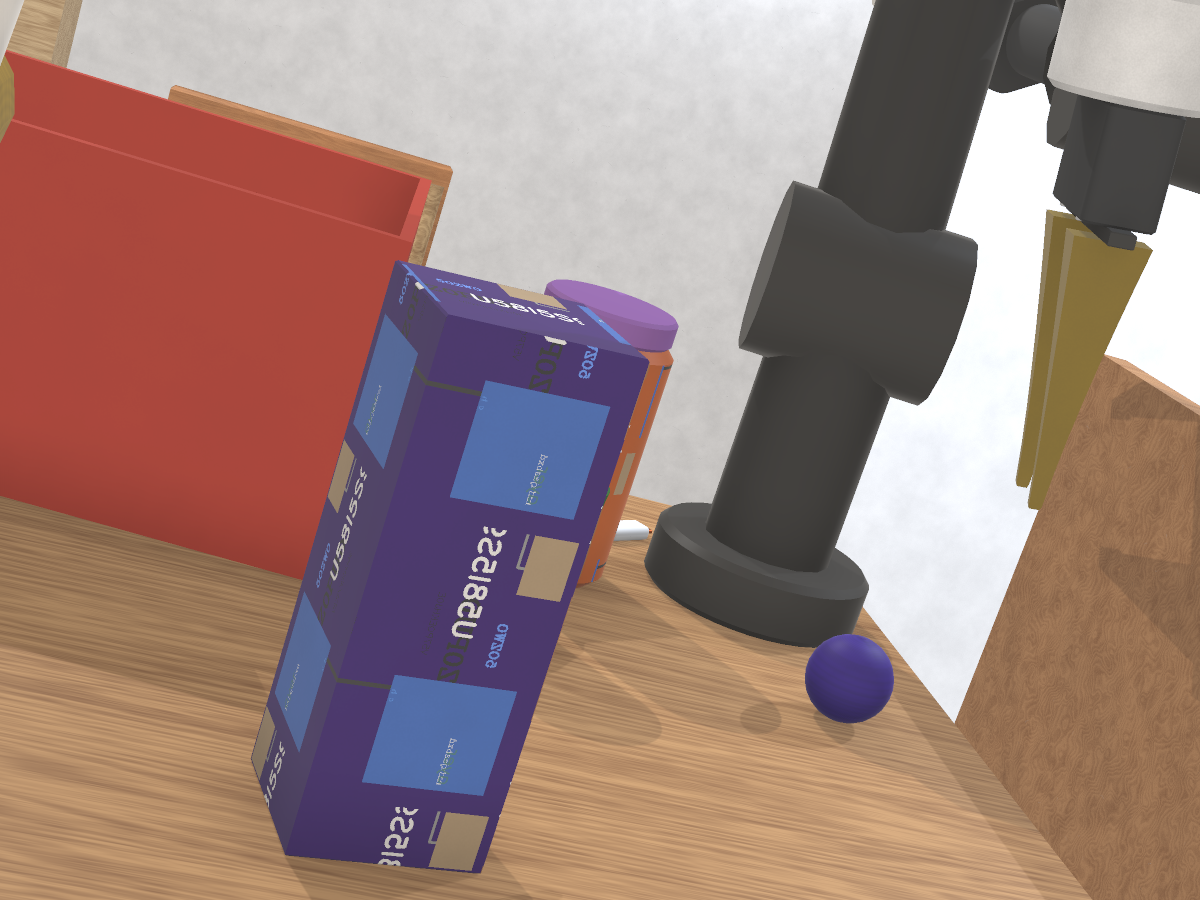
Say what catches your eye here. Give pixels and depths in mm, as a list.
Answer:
- box (442, 570): 635 mm

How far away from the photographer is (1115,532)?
1.181 metres

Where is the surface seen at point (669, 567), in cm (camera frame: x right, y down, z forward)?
(3.8, 6.4, 104.1)

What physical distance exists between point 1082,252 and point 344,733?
35.4 centimetres

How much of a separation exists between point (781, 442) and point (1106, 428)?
0.302 meters

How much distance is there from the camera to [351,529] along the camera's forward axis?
652 mm

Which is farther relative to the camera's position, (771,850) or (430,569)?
(771,850)

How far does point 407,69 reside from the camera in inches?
160.89

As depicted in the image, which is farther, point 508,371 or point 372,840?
point 372,840

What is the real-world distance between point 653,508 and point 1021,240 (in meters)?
1.080

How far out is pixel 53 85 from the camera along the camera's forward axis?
40.22 inches

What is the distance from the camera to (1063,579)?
1227 millimetres

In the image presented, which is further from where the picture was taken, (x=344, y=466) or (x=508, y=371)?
(x=344, y=466)

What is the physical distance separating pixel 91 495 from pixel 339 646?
289 mm

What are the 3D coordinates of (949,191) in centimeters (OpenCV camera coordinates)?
(18.7, -13.9, 102.1)

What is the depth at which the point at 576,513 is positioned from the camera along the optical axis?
0.645 metres

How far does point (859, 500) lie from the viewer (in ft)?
7.260

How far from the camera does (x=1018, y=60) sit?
1.119 meters
